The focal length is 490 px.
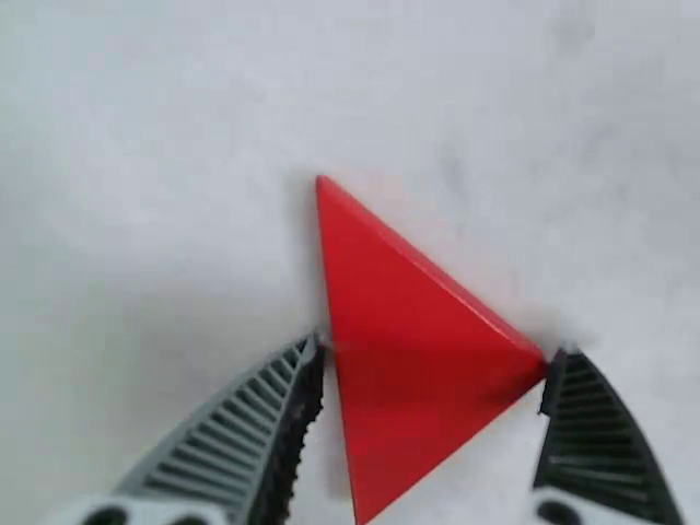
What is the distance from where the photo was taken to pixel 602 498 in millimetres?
77

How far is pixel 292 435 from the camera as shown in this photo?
10.0 cm

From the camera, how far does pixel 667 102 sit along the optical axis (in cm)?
10.3

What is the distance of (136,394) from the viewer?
0.438 ft

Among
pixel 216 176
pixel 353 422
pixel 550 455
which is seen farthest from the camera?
pixel 353 422

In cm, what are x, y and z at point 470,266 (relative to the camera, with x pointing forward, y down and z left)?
(12.0, 0.1, -2.9)

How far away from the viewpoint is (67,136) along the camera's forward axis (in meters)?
0.10

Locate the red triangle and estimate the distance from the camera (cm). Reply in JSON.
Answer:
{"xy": [383, 284], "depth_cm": 11.4}

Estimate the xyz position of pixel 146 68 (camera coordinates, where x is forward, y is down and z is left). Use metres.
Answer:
(0.099, -0.039, 0.041)

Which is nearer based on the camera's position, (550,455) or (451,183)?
(550,455)

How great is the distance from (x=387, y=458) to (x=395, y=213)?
6.9 centimetres

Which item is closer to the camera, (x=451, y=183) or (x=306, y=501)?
(x=451, y=183)

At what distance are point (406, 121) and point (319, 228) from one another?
0.097ft

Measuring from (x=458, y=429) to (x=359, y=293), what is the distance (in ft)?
0.15

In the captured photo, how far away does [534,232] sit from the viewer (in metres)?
0.12

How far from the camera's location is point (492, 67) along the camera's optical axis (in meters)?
0.10

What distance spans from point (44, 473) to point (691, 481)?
0.649 ft

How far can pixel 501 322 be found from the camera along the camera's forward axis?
123mm
